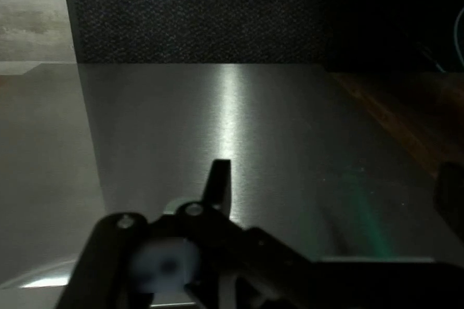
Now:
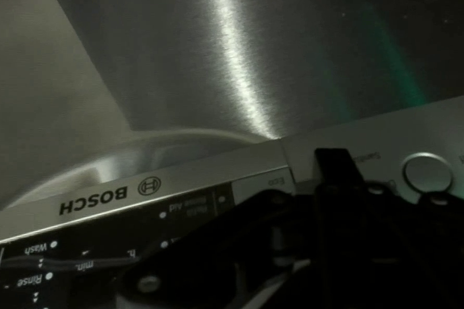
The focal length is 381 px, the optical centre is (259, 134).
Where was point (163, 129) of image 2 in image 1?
hidden
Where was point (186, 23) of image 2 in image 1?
[196, 156]
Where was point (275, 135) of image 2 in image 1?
hidden
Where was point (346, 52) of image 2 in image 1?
[321, 212]
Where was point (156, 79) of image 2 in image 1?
[161, 200]
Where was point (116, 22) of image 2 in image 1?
[138, 141]
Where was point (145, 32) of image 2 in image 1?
[161, 156]
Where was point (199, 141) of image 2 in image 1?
hidden
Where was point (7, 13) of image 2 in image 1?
[47, 110]
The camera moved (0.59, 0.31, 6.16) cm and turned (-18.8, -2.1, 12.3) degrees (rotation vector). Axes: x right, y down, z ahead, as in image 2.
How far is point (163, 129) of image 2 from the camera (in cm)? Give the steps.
Same point in image 1: hidden, so can't triangulate
Depth ≈ 24.9 cm
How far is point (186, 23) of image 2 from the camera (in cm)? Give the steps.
Same point in image 1: (196, 156)
Lens distortion: small
Corrected for the turn = (196, 156) rotated by (18.8, 2.1, -12.3) degrees = (201, 42)
Shift in y = 42 − 23 = 19 px
Pixels from centre = 42 − 134 = -92 px
Depth = (focal length × move down − pixels from centre × move ahead) ÷ shift = (381 × 0.31 − (-92) × 6.16) ÷ 19 = (118.11 − (-566.72)) ÷ 19 = 684.83 ÷ 19 = 36.0 cm
